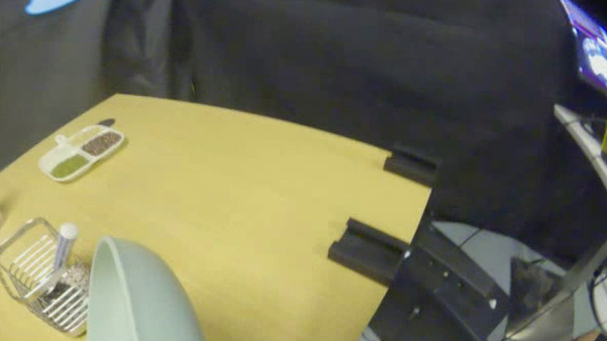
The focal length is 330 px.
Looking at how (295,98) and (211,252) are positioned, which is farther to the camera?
(295,98)

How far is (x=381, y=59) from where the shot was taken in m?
0.882

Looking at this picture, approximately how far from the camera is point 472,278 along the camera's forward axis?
0.654 m

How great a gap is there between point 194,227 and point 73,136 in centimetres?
45.1

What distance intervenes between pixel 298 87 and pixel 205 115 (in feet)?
1.545

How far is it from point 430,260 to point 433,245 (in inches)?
1.58

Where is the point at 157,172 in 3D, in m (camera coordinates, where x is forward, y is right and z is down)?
(0.507, -0.231, -0.004)

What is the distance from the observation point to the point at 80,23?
2.390 ft

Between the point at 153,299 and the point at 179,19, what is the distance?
3.830ft

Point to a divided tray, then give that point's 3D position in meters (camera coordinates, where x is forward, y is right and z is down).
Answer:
[82,152], at (0.547, -0.411, -0.064)

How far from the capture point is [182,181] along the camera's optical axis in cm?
48.8

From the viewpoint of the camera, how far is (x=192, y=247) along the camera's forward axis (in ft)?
1.243

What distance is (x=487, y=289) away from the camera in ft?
2.075

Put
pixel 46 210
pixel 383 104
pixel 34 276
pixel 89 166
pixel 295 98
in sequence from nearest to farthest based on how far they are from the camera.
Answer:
pixel 34 276 < pixel 46 210 < pixel 89 166 < pixel 383 104 < pixel 295 98

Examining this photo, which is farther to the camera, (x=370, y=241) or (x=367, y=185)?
(x=367, y=185)

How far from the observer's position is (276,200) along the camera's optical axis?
46.0cm

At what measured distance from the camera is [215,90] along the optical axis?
1.186 m

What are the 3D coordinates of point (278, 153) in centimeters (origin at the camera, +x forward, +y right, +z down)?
(55.5, -4.0, -3.2)

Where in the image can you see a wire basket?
[39, 272]

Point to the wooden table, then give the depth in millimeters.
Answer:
(248, 215), 431 millimeters
